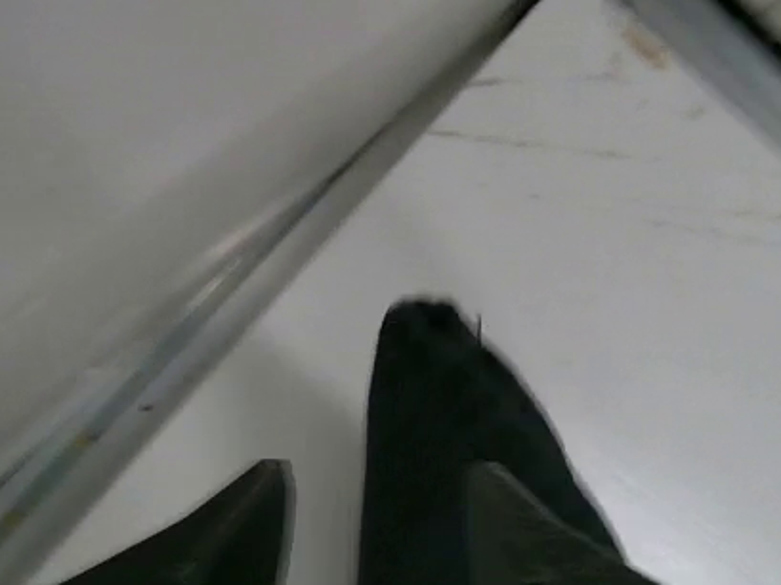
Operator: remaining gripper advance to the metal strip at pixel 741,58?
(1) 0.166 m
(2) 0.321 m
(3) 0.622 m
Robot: (2)
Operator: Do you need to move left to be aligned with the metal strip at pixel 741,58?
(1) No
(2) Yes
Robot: (1)
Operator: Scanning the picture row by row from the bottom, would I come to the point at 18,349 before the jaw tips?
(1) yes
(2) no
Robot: (2)
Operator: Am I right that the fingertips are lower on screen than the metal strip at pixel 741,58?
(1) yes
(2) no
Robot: (1)
